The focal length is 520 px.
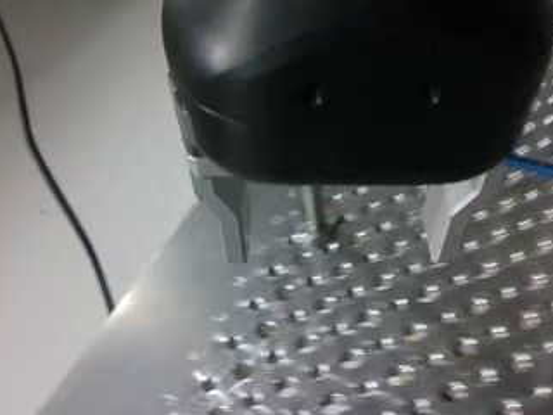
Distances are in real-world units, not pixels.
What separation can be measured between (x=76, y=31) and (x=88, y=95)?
481 mm

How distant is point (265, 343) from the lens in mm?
225

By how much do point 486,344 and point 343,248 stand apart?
3.05 inches

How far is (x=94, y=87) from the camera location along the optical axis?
175.4cm

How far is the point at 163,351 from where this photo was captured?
0.23m

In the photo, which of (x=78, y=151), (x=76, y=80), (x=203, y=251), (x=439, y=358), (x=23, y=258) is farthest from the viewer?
(x=76, y=80)

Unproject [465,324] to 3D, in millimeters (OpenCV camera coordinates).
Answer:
(79, 49, 215)

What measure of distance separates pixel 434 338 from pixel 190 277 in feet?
0.38

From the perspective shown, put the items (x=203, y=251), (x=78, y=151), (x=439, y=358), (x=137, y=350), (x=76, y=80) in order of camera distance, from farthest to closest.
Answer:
(x=76, y=80)
(x=78, y=151)
(x=203, y=251)
(x=137, y=350)
(x=439, y=358)

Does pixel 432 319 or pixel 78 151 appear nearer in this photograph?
pixel 432 319

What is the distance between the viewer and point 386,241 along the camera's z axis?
250 mm

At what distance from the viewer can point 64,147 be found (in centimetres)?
153.2

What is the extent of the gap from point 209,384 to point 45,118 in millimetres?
1630

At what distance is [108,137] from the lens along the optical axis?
154.0 centimetres

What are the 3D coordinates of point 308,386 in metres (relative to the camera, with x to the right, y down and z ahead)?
(0.013, 0.072, 0.209)

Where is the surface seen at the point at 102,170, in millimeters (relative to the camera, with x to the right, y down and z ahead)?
(-462, -98, 1431)

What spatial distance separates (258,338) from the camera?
0.746 ft

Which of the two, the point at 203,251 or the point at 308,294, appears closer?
the point at 308,294

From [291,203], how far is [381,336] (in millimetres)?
90

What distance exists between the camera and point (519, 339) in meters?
0.21

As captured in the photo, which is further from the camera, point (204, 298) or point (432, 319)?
point (204, 298)

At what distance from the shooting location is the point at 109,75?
1.80 m

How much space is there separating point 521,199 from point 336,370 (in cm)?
12.7
